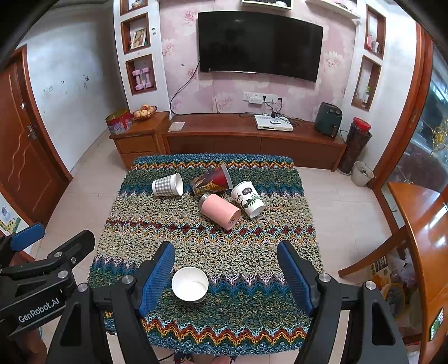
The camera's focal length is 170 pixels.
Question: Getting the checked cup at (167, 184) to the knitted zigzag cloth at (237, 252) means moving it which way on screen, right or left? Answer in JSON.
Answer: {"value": "right"}

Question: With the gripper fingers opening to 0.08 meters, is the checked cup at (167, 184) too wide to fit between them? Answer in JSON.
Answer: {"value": false}

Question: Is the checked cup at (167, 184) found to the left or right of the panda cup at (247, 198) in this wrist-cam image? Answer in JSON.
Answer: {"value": "left"}

